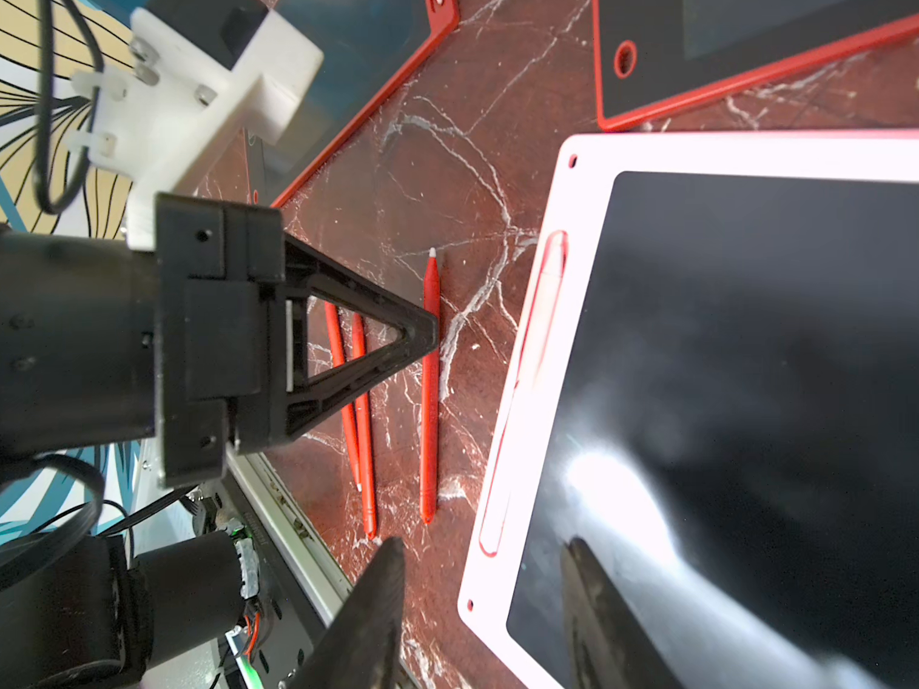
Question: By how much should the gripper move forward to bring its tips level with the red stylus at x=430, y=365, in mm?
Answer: About 103mm.

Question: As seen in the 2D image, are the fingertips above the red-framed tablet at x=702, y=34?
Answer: No.

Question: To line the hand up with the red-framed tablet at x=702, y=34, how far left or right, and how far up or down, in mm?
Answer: Right: 66mm, then up: 106mm.

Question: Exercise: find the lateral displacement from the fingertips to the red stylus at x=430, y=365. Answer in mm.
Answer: Left: 24mm.

